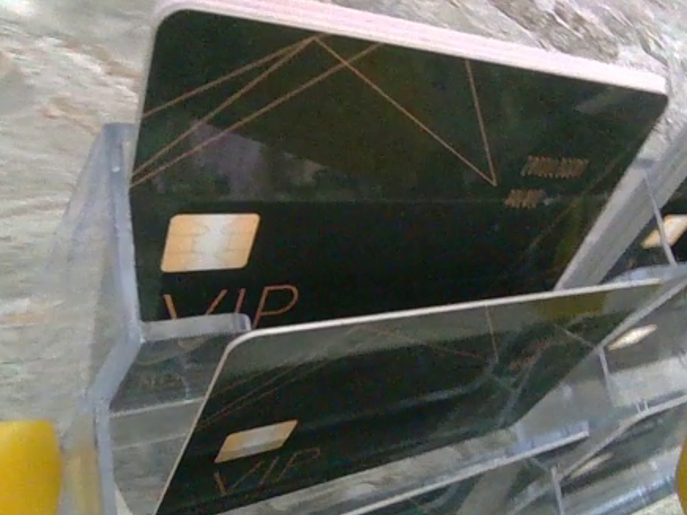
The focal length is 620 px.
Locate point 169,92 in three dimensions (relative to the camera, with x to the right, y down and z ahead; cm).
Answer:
(-2.3, -2.2, 8.2)

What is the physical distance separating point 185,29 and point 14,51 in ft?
0.37

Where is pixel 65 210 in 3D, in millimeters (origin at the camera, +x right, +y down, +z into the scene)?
(-70, -12, 157)

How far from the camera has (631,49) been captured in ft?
1.11

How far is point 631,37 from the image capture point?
344 millimetres

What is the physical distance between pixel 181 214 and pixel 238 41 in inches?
1.19

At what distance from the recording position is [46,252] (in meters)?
0.15

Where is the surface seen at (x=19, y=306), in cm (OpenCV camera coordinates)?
(-7.5, 1.1, 14.5)

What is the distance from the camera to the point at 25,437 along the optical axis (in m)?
0.09

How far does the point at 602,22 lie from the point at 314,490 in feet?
0.97

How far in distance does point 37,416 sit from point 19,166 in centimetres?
6.1

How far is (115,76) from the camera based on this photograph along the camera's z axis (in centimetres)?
17.4

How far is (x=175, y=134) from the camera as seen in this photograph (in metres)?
0.09

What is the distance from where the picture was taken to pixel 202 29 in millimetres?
77

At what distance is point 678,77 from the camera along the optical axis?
14.13 inches

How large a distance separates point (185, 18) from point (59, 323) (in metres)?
0.10

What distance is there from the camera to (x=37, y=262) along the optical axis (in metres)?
0.15
